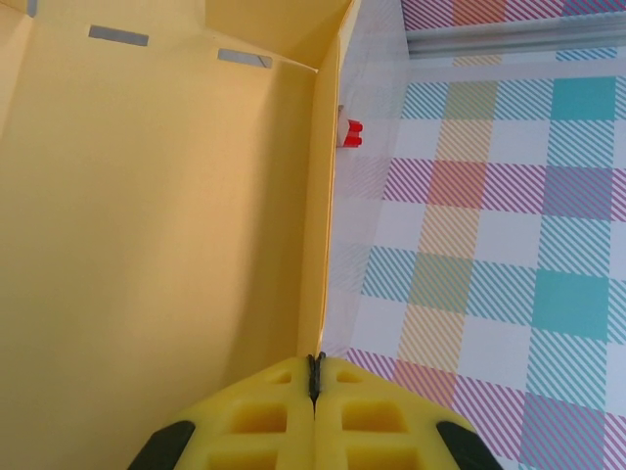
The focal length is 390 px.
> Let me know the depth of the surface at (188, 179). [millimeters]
134 mm.
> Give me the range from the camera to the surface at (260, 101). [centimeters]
14.7 cm.
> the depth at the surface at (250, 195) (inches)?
5.5 in.
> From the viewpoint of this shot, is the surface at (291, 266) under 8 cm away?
No.
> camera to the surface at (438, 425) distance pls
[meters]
0.061 m.
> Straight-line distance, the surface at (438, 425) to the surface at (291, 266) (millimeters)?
82 mm.
